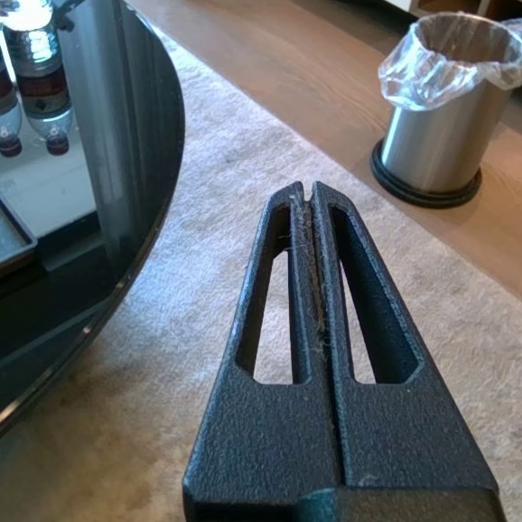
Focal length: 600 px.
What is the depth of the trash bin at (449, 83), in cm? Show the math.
Actual size ≈ 36.1 cm
Opposite edges: (397, 196), (480, 17)
Size in pixels = √((480 - 397)² + (196 - 17)²) = 197 px
Distance from the camera = focal length · actual size / size in pixels = 600 · 36.1 / 197 = 109.9 cm
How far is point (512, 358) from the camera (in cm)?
95.8
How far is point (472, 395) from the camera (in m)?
0.912
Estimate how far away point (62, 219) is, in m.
0.484
